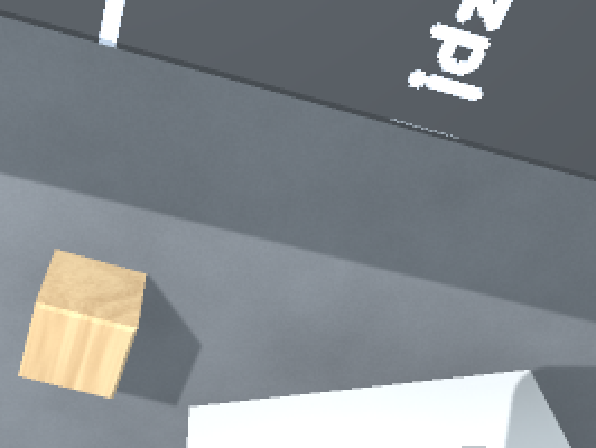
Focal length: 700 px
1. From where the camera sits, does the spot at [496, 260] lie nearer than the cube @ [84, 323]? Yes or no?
no
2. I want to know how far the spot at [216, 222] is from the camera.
16.7 cm
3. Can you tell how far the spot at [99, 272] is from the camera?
16.5 cm
